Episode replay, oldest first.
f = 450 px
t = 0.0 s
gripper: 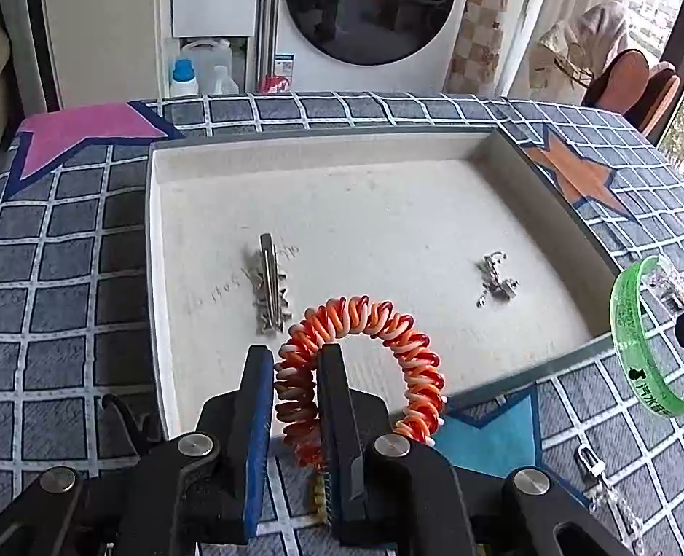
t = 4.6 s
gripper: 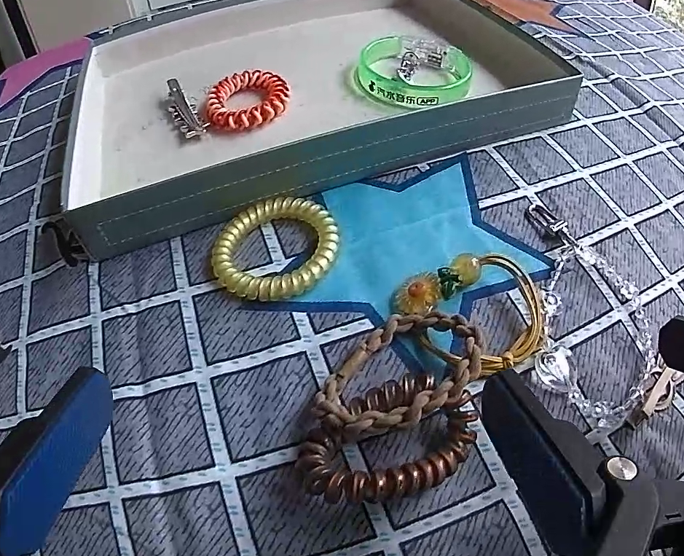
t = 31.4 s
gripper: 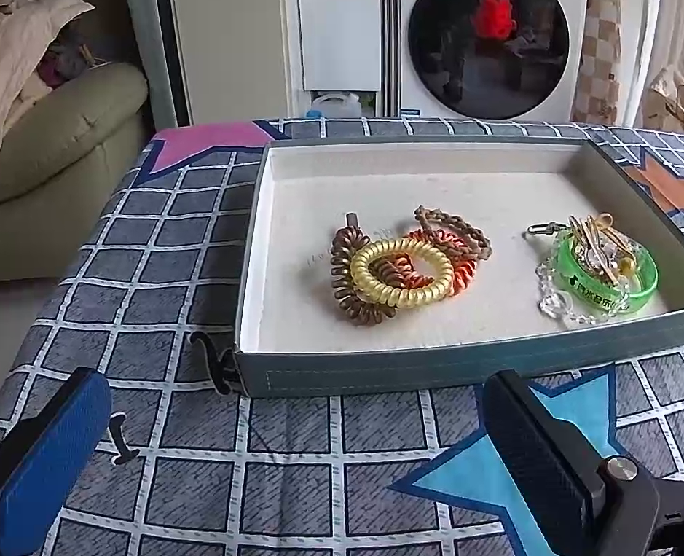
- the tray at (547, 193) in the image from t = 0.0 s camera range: 0.330 m
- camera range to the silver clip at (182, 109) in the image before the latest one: 0.246 m
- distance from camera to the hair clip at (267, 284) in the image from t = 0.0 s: 0.252 m
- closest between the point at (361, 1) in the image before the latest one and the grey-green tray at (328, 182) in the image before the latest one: the grey-green tray at (328, 182) in the image before the latest one
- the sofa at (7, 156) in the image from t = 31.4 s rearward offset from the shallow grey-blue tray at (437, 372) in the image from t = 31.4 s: 0.498 m
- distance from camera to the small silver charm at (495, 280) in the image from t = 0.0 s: 0.290 m
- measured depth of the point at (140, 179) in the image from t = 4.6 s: 0.225 m
